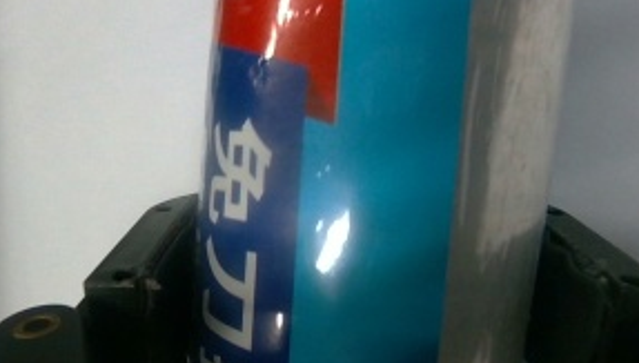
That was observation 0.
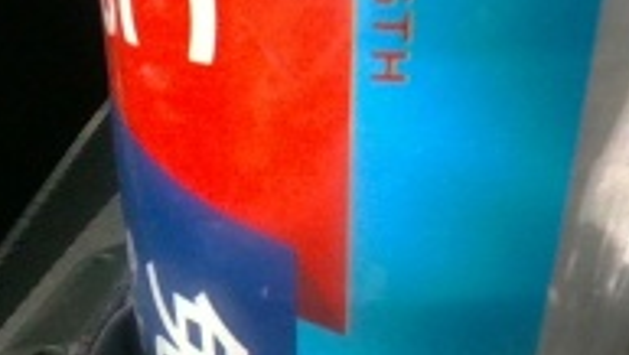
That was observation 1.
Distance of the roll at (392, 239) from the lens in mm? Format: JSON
{"answer_mm": 51}
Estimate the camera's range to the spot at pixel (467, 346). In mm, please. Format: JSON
{"answer_mm": 55}
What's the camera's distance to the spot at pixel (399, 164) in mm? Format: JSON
{"answer_mm": 50}
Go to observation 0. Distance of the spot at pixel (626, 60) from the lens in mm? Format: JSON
{"answer_mm": 120}
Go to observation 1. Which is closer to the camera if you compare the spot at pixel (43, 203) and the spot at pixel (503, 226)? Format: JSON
{"answer": "spot at pixel (503, 226)"}
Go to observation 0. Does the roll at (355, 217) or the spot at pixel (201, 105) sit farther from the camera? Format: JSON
{"answer": "spot at pixel (201, 105)"}
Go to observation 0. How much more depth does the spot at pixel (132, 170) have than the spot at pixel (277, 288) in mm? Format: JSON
{"answer_mm": 156}
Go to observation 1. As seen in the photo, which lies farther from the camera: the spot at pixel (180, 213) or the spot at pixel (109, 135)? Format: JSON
{"answer": "spot at pixel (109, 135)"}
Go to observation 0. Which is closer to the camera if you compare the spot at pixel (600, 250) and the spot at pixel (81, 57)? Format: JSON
{"answer": "spot at pixel (600, 250)"}
